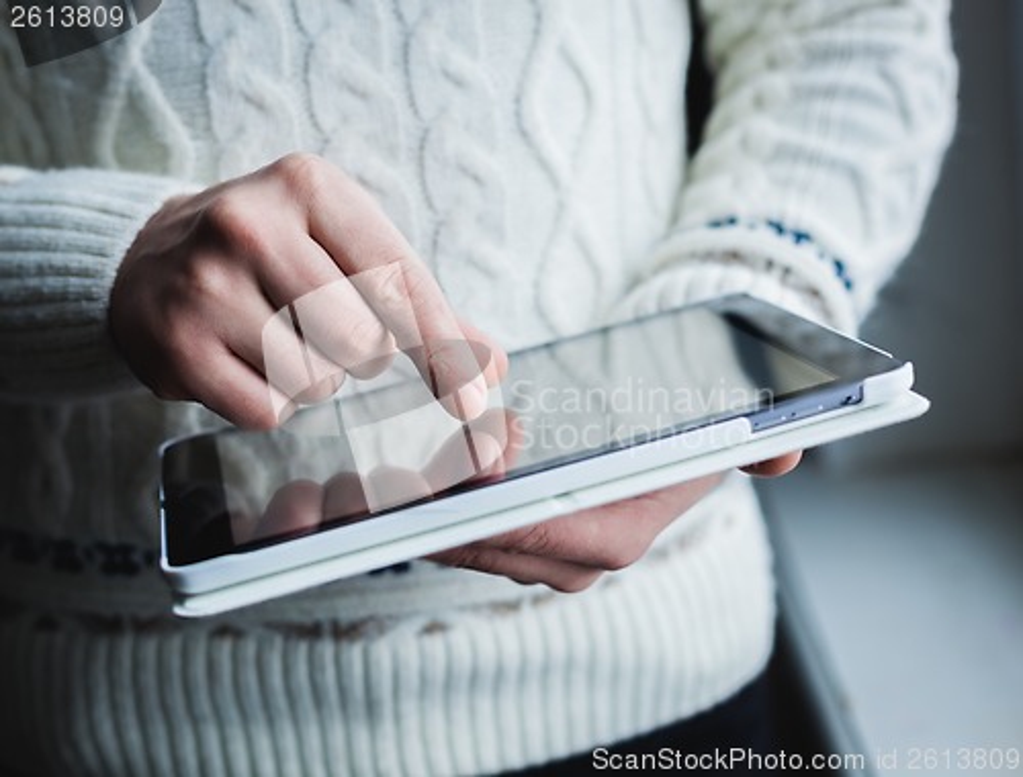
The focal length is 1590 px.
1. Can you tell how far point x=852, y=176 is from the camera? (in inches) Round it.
24 in.
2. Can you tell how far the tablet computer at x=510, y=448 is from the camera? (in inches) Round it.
18 in.
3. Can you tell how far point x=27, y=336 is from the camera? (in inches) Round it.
20 in.
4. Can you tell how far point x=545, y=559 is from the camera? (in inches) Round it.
19 in.
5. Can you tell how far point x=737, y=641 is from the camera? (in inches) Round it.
25 in.
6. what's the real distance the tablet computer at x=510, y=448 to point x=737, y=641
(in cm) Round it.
22 cm.
